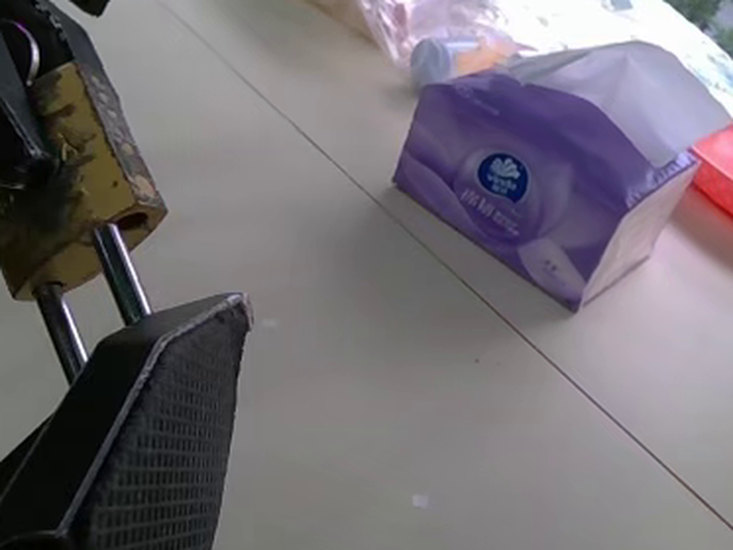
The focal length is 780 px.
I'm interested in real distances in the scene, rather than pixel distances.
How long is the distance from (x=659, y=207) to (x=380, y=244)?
0.417ft

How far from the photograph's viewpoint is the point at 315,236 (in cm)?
36.2

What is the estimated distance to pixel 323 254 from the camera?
1.154 feet

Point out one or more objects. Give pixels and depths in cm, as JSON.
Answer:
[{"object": "purple tissue box", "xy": [547, 177], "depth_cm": 32.2}]

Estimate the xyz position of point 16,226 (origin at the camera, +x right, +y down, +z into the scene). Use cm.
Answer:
(-5.4, -0.7, 12.2)

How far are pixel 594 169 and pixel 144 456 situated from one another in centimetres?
26.8

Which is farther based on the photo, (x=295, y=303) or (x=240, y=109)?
(x=240, y=109)

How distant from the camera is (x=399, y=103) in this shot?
0.48 metres

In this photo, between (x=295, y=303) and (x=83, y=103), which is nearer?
(x=83, y=103)

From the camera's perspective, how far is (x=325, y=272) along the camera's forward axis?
1.125 ft

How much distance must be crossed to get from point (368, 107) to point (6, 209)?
1.198 ft

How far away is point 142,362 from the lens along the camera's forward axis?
74 mm

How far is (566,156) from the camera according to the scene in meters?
0.31

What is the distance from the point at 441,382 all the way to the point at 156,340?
0.756 feet

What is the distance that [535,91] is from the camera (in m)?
0.32

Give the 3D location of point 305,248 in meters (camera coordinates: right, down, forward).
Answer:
(-0.027, -0.012, 0.353)

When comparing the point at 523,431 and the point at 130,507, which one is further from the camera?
the point at 523,431

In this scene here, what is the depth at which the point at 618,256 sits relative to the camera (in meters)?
0.34
